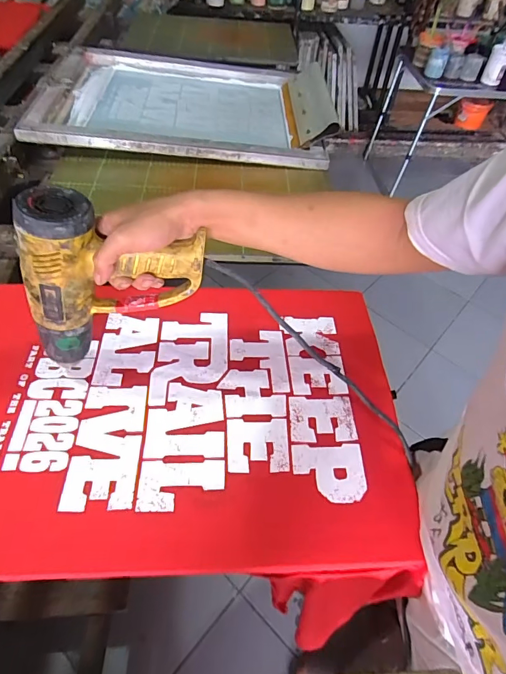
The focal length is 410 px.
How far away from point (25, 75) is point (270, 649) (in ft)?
5.80

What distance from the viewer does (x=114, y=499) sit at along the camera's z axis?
47.8 centimetres

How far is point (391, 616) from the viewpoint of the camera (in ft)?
1.89

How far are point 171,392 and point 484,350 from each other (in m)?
1.61

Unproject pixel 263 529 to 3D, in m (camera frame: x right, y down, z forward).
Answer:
(0.012, 0.210, 0.463)

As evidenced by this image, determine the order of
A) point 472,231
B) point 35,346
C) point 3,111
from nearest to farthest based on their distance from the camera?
1. point 472,231
2. point 35,346
3. point 3,111

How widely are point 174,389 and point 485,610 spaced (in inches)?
15.72

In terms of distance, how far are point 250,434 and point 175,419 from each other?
0.10 meters

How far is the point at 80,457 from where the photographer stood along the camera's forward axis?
50.4 centimetres

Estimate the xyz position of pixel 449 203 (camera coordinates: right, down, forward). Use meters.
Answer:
(0.179, -0.122, 0.358)

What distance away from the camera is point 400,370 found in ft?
5.78

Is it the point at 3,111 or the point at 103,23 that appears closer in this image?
the point at 3,111

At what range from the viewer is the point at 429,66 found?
6.332 feet

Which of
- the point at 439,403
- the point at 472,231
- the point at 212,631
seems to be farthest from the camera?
the point at 439,403

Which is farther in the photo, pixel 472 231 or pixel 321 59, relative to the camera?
pixel 321 59

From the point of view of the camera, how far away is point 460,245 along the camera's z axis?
14.13 inches

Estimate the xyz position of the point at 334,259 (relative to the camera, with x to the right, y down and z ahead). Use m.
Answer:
(0.092, -0.088, 0.453)

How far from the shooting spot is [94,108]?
96.6cm

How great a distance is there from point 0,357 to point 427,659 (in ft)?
2.08

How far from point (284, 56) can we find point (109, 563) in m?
1.54

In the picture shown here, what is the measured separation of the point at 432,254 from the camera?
40.3 cm

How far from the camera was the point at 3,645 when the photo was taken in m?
1.05

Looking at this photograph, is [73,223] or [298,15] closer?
[73,223]
